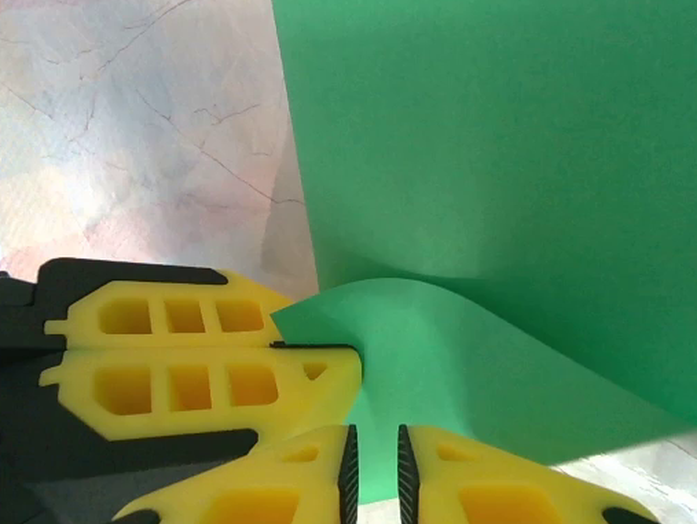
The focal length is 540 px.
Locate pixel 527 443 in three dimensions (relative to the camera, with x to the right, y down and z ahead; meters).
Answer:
(0.035, 0.035, 0.105)

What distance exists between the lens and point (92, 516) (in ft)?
0.305

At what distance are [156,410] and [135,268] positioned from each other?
1.51 inches

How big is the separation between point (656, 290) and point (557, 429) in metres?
0.034

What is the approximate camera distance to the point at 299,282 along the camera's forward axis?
0.469 feet

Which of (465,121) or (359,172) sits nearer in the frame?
(465,121)

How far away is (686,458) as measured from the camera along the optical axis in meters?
0.089

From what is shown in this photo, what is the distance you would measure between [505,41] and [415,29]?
1.7 centimetres

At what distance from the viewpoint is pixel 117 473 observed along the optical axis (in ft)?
0.290

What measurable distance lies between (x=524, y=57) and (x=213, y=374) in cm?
8.1

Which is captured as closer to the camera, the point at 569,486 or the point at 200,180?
the point at 569,486

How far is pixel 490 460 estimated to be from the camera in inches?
2.92

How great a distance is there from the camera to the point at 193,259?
0.177 m

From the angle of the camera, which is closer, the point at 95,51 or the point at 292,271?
the point at 292,271

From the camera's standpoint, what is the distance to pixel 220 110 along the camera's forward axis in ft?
0.445

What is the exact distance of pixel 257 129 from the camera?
129 mm

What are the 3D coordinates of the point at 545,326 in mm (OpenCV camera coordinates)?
(35, 11, 95)
